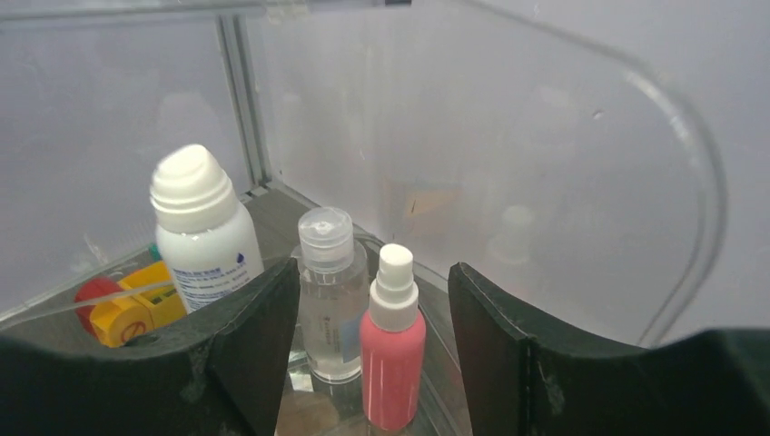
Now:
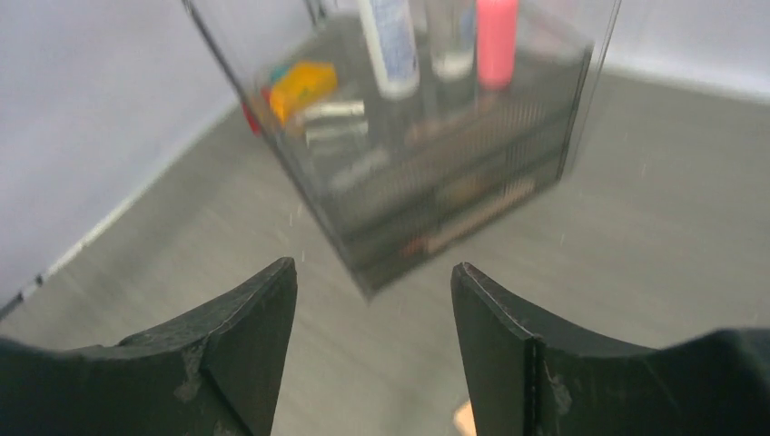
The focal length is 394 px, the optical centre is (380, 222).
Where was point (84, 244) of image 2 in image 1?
out of view
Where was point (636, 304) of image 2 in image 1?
out of view
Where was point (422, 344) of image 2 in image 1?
out of view
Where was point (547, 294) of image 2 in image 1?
out of view
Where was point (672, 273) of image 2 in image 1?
out of view
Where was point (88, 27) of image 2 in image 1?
out of view
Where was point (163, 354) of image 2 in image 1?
on the gripper
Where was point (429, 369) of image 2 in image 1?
out of view
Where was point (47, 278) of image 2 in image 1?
out of view
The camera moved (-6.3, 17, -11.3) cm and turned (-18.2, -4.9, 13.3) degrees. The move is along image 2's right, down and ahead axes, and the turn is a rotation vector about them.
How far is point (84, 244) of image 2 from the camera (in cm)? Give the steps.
In image 1: out of view, so can't triangulate
Estimated depth ~ 52.2 cm
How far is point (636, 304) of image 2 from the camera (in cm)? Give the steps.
In image 1: out of view, so can't triangulate
Estimated depth ~ 33.7 cm
